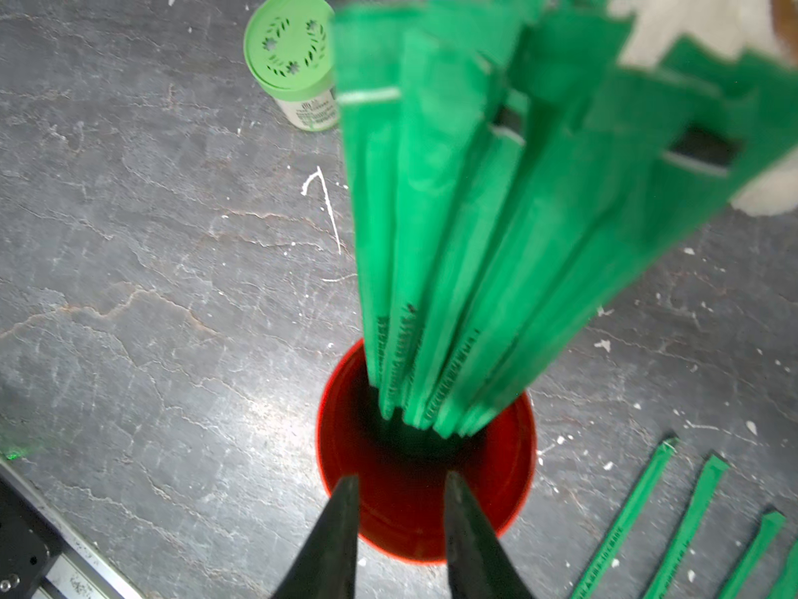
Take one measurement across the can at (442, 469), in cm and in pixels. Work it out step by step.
Actual span ≈ 9.1 cm
Endpoints: (315, 428), (526, 497)
Span in the image = √((526 - 315)² + (497 - 428)²) = 222 px
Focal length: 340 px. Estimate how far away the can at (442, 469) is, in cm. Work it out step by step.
Distance from the camera = focal length × actual span / span in the image = 340 × 9.1 / 222 = 13.9 cm
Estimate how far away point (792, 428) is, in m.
0.233
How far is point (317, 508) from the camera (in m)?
0.253
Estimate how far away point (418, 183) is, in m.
0.062
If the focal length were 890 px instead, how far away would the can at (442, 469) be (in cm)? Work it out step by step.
Distance from the camera = focal length × actual span / span in the image = 890 × 9.1 / 222 = 36.5 cm
